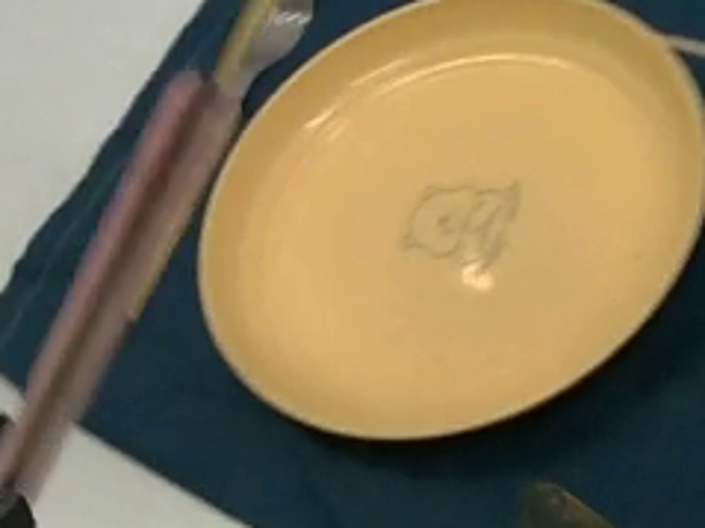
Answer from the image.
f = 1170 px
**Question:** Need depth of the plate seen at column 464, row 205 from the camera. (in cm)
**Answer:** Roughly 45.7 cm.

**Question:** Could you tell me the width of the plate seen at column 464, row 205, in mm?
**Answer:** 201 mm or so.

